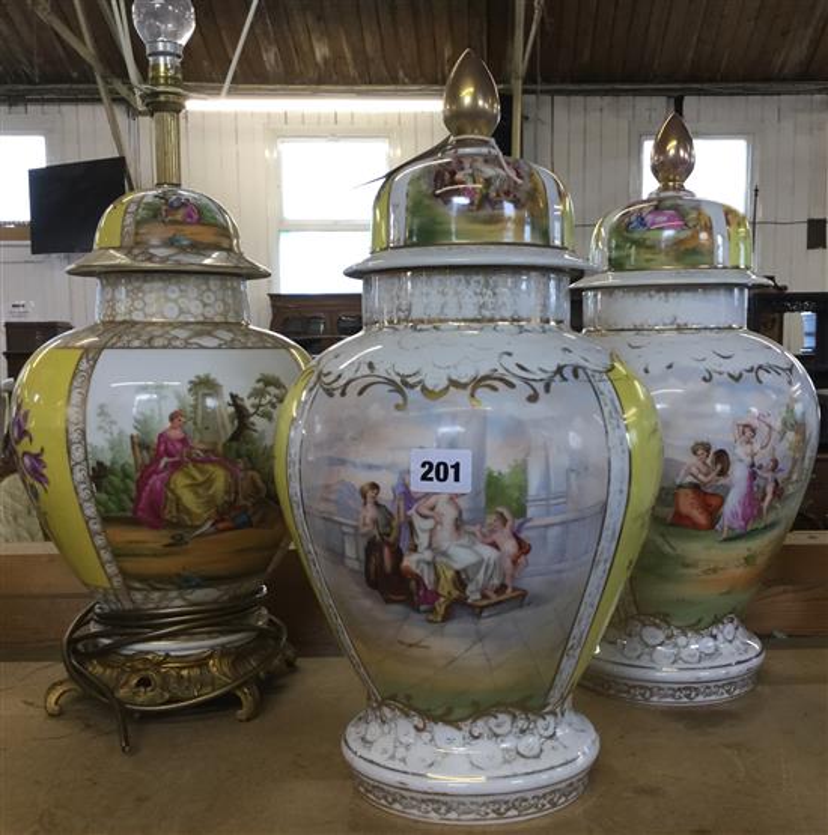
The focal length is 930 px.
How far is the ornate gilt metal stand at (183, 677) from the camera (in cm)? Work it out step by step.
Edges: (49, 685), (294, 665)
True size ≈ 24.1 cm
Size in pixels = √((294 - 49)² + (685 - 665)²) = 246 px
Depth = focal length × true size / size in pixels = 930 × 24.1 / 246 = 91.1 cm
